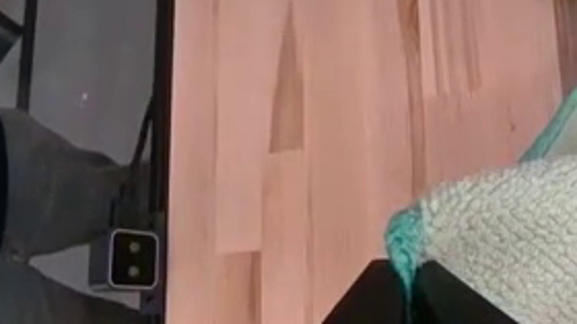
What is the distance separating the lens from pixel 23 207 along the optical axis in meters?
0.792

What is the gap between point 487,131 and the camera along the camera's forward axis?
40.2 centimetres

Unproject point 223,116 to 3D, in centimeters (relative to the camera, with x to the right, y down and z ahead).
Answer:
(-5.0, -3.5, 53.4)

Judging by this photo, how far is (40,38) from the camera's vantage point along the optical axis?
225.3 centimetres

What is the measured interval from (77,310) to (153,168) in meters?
0.361

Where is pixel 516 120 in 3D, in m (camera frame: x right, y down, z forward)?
(0.137, -0.025, 0.392)

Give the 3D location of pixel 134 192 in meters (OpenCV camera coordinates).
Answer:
(-0.124, 0.026, 0.559)

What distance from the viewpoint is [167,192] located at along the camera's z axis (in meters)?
0.556

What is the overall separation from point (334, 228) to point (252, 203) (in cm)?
7.6

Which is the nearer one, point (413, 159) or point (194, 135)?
point (413, 159)

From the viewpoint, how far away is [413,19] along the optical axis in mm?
448

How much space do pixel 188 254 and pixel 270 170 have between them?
0.098 meters

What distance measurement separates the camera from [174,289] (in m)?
0.531

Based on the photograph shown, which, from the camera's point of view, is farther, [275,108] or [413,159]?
[275,108]

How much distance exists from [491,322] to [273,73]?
0.445 m

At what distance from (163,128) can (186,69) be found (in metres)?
0.054

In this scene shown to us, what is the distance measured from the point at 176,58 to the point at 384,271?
0.505 meters

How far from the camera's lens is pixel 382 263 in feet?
0.337

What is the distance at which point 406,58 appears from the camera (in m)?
0.446

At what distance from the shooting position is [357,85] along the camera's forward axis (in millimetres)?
465

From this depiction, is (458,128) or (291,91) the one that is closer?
(458,128)
